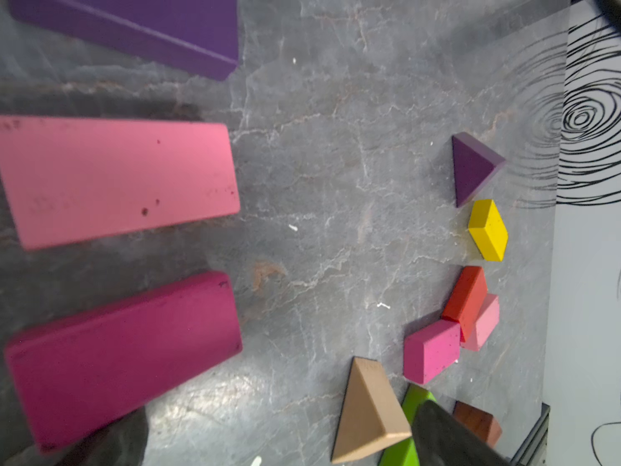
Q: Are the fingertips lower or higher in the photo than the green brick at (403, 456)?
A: The fingertips are higher in the photo.
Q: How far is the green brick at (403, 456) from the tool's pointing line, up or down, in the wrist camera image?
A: Move 107 mm down.
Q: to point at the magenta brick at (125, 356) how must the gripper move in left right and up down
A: Move the gripper 43 mm left and 27 mm up.
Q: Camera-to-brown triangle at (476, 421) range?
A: It's 252 mm away.
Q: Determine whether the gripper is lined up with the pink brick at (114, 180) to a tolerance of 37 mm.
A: no
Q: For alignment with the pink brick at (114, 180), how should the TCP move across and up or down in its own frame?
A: The sideways and vertical offset from the gripper's axis to the pink brick at (114, 180) is 44 mm left and 70 mm up.
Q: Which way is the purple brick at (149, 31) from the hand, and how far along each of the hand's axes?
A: Move 36 mm left, 105 mm up and 35 mm forward.
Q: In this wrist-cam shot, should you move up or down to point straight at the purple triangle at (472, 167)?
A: Up.
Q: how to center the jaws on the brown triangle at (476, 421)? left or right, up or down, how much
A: The offset is 179 mm right and 151 mm down.
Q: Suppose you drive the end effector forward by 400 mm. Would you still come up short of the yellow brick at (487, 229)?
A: no
